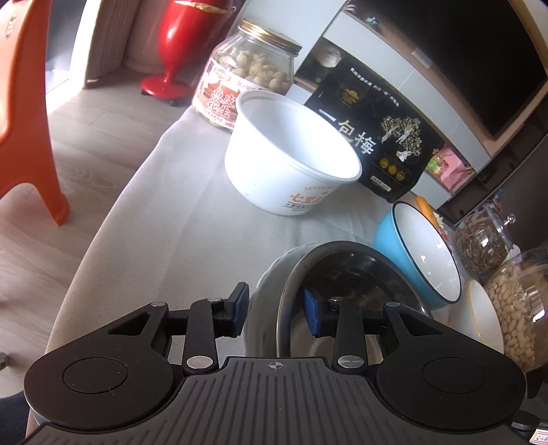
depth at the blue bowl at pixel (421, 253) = 31.2 cm
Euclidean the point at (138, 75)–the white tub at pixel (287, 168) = 132.3 cm
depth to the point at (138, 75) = 103.3 cm
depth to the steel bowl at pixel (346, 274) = 20.3 cm
